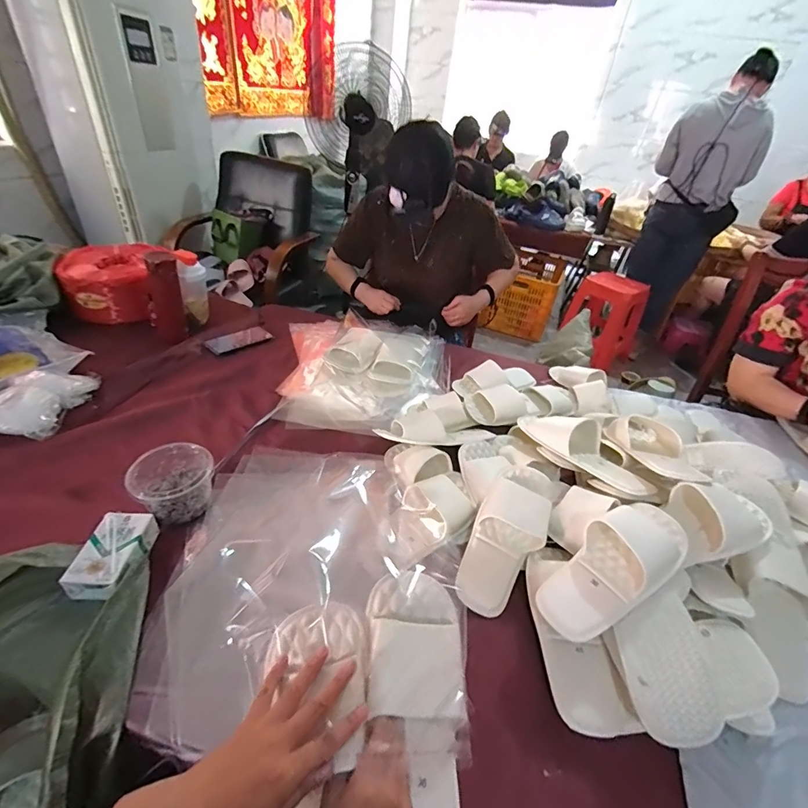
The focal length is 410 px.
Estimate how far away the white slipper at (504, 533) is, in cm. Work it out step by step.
Edges: (531, 468), (482, 616)
Real size across the line of sight ~ 23.9 cm
Size in the image = sqrt((531 - 482)**2 + (616 - 468)**2) = 156 px
Distance from the camera = focal length * real size / size in the image = 410 * 23.9 / 156 = 62.8 cm
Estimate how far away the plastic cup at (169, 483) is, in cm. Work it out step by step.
Edges: (124, 483), (212, 483)
Real size across the line of sight ~ 13.7 cm
Size in the image = 212 - 124 = 88 px
Distance from the camera = focal length * real size / size in the image = 410 * 13.7 / 88 = 63.8 cm
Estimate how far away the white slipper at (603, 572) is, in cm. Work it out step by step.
Edges: (548, 624), (669, 515)
Real size across the line of sight ~ 21.3 cm
Size in the image = sqrt((669 - 548)**2 + (624 - 515)**2) = 163 px
Distance from the camera = focal length * real size / size in the image = 410 * 21.3 / 163 = 53.6 cm
